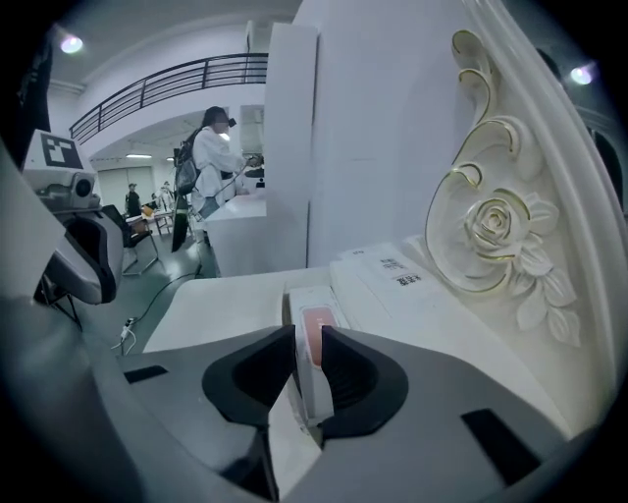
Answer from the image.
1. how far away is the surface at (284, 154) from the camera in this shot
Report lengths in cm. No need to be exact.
About 67 cm from the camera.
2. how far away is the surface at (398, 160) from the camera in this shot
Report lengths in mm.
227 mm, roughly.
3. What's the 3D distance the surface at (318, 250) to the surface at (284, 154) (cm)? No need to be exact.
~52 cm
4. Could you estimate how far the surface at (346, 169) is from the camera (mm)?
It's 416 mm away.
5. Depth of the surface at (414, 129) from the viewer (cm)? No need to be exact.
Somewhere near 17 cm.
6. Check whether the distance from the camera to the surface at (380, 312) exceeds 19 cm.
no
